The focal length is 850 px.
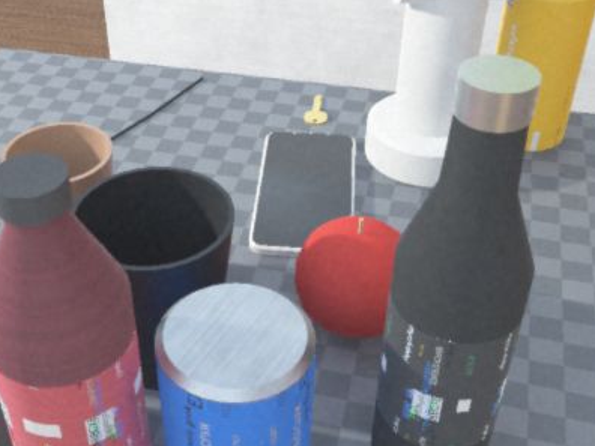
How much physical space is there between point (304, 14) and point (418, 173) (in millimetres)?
468

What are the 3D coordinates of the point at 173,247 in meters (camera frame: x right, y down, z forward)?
(-0.076, 0.015, 0.518)

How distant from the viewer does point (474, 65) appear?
0.337m

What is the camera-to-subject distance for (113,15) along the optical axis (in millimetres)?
1113

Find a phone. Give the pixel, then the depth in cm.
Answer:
[301, 189], 64.5 cm

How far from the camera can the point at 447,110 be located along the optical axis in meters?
0.641

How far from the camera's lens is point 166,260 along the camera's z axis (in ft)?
1.716

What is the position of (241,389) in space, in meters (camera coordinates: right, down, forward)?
(-0.024, 0.071, 0.363)

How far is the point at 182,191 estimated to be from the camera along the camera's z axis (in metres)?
0.495

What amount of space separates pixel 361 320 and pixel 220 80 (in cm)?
36.1

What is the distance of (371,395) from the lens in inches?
19.85

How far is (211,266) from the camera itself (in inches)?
17.48

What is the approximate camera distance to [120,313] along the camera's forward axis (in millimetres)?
345
